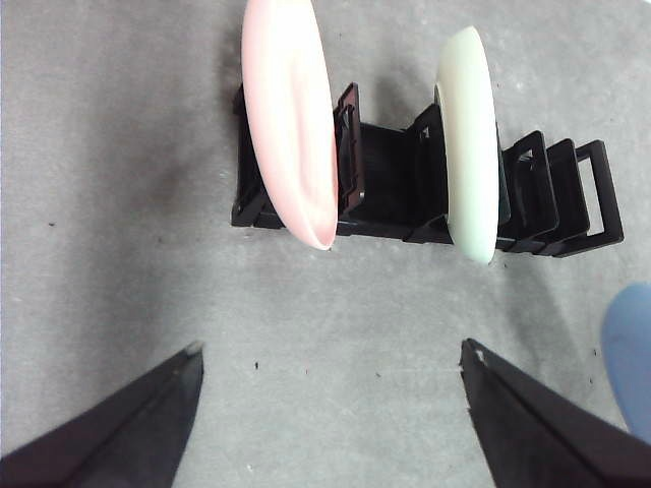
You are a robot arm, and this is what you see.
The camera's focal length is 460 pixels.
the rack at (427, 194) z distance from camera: 17.4 inches.
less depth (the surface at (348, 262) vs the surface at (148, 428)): The surface at (148, 428).
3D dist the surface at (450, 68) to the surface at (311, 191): 5.5 inches.
